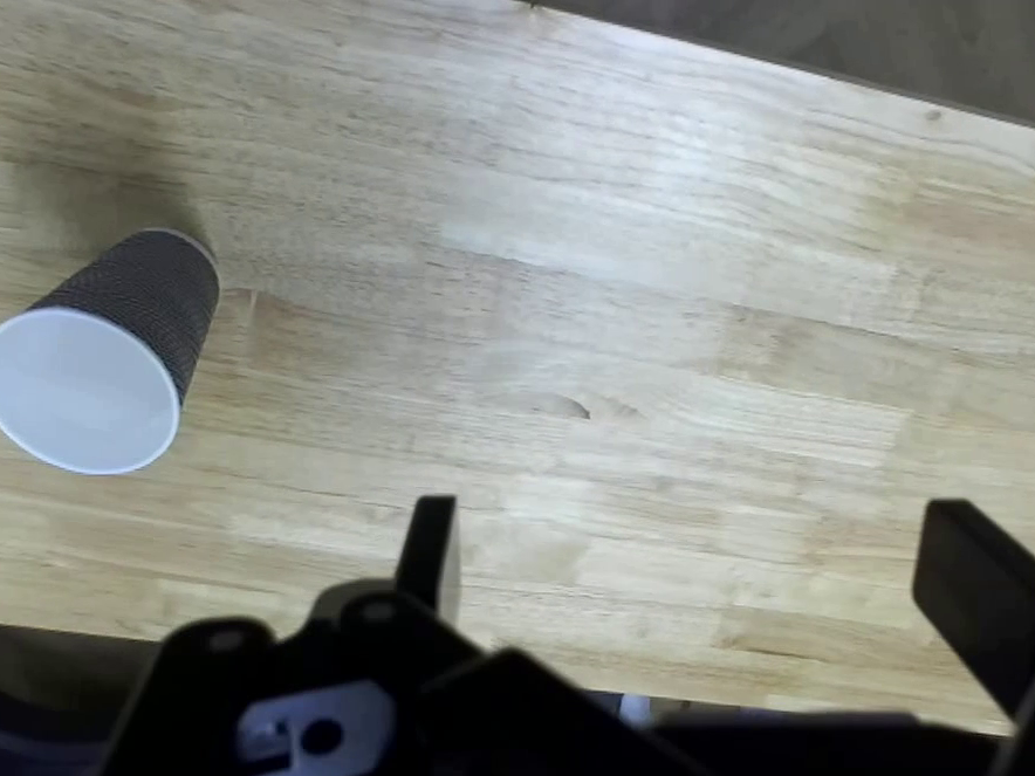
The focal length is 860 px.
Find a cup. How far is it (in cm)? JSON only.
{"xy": [88, 358], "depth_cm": 38.2}
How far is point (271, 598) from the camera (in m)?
0.666
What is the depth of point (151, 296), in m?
0.418
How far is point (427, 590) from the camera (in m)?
0.125
